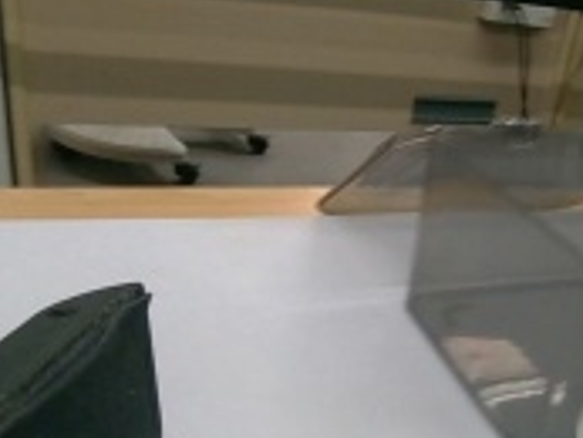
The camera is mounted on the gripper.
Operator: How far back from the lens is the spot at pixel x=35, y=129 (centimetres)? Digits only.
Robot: 145.1
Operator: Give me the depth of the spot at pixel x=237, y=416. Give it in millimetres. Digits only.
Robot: 304
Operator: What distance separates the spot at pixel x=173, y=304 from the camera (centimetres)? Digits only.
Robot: 37.7
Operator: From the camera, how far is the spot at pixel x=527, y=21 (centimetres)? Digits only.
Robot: 156.7
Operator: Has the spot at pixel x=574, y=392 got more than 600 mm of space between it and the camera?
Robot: No.
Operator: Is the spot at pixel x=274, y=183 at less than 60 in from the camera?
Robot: No.
